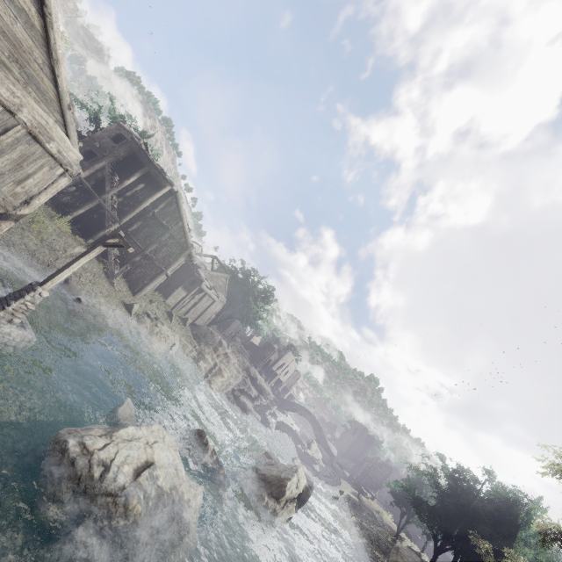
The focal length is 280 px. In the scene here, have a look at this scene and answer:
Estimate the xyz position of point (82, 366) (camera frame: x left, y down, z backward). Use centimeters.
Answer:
(960, 415, -1362)

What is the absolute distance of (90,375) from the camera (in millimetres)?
13594

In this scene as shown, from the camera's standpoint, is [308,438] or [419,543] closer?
[419,543]

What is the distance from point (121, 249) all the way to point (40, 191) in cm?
1527

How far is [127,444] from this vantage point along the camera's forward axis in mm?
9289

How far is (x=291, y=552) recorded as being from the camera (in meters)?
16.4

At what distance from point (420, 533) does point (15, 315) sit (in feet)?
231

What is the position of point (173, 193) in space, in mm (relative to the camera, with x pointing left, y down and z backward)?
(10300, -8366, -26906)

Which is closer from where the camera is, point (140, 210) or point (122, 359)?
point (122, 359)

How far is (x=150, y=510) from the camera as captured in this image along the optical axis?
27.7ft

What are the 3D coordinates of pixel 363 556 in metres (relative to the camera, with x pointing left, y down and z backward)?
(-6.63, 22.23, -22.69)

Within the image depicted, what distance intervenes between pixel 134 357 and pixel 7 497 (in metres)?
12.6

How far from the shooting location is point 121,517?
7562mm

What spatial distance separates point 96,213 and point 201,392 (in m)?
18.6

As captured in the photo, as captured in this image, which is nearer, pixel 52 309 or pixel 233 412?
pixel 52 309

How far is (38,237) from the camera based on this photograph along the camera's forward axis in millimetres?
17984

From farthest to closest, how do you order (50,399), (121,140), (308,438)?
(308,438) > (121,140) > (50,399)

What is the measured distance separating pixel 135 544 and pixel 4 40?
1474 cm

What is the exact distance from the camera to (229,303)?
4759cm

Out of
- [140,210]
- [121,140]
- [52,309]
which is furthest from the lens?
[121,140]

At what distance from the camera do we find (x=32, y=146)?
986cm

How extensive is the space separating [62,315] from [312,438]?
73179mm

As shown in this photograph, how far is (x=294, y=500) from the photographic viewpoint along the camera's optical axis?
54.5 feet
